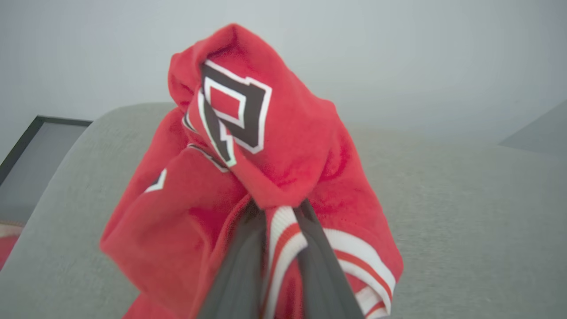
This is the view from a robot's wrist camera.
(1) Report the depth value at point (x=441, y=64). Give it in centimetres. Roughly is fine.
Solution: 38 cm
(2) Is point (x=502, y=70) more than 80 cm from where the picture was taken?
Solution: no
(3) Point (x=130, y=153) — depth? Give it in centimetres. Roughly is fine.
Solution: 26 cm
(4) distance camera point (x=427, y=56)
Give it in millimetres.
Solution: 370 mm
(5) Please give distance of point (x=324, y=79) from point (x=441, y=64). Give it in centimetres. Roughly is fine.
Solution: 21 cm
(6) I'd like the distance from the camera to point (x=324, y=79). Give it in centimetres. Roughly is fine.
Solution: 45 cm
